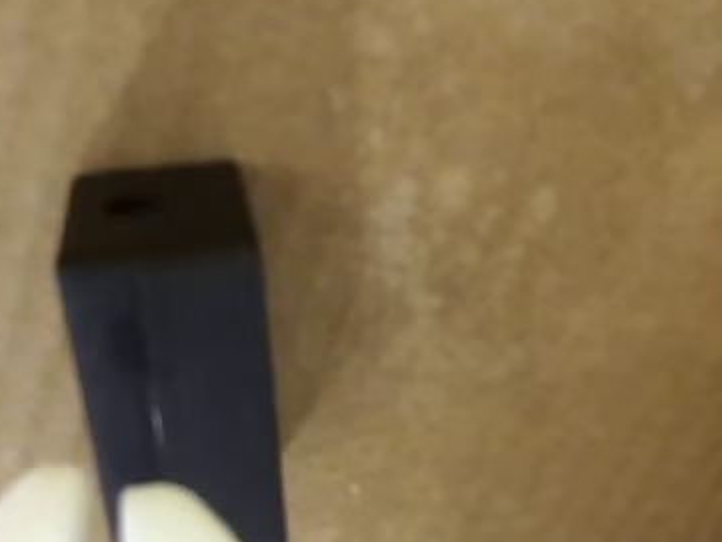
The camera sees the block at (177, 351) at a depth of 0.132 m.
The camera sees pixel (637, 169) at a depth of 0.150 m.
The camera sees pixel (373, 461) at a depth of 0.162 m.
The camera sees pixel (709, 137) at a depth of 0.150 m.
The camera sees pixel (365, 297) at a depth of 0.153 m.
The camera sees pixel (711, 407) at a depth of 0.163 m.
